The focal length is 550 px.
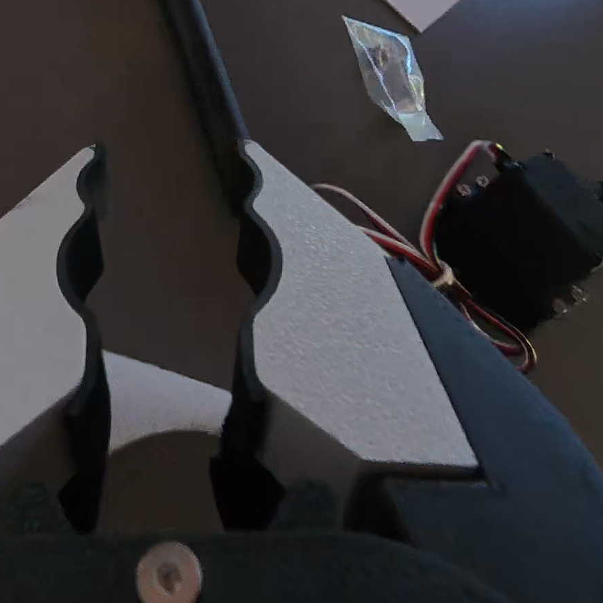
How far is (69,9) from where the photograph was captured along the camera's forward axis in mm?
196

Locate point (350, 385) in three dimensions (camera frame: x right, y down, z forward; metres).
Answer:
(0.005, 0.010, 0.079)

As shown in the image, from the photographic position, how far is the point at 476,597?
0.196ft

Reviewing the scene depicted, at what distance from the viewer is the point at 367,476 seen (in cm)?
7.1

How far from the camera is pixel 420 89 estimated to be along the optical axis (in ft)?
0.824

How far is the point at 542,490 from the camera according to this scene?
0.073 m

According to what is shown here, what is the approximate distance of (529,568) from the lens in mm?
67

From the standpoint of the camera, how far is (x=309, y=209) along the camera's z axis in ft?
0.356

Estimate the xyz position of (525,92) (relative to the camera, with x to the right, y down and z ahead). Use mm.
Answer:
(103, -104, 279)

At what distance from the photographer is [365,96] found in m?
0.244

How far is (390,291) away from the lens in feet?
0.310
